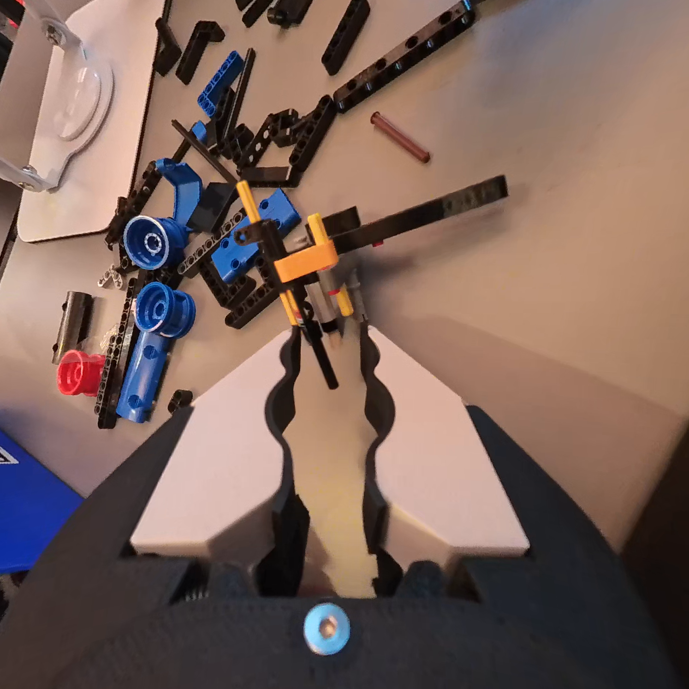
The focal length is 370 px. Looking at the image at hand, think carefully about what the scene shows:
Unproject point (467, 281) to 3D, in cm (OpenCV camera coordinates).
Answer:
(5.2, -2.5, 16.1)

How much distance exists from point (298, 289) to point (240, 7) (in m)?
0.238

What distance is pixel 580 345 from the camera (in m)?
0.138

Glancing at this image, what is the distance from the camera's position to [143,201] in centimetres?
26.9

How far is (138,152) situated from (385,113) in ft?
0.660

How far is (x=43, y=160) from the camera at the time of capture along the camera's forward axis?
0.345 meters

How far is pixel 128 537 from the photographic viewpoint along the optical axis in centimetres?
6.0

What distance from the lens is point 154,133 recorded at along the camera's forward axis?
283mm

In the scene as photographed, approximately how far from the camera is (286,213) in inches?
7.95

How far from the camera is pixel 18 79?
0.418 metres

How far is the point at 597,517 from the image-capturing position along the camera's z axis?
124mm

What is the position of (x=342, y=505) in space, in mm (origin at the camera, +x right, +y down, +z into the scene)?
(-1, 74, 164)

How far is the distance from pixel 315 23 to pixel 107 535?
0.277 meters

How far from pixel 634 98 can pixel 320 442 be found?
7.21 inches

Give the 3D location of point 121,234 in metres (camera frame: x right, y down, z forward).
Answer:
(-0.164, -0.079, 0.272)

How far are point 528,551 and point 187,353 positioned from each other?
0.210m

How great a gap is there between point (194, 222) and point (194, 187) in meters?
0.027

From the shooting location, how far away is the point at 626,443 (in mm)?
126
